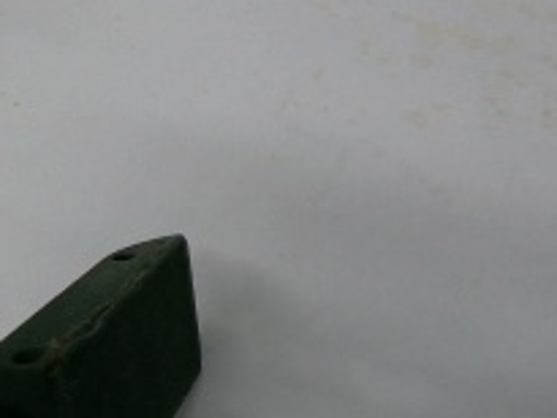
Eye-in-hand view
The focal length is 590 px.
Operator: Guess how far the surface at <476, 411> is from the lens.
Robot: 92 millimetres
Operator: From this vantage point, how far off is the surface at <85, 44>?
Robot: 146 millimetres
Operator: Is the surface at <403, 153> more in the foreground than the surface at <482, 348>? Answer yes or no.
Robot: no
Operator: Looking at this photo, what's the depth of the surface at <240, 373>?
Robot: 99 millimetres
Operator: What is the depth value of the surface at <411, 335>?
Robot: 100 millimetres
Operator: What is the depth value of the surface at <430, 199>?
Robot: 113 millimetres
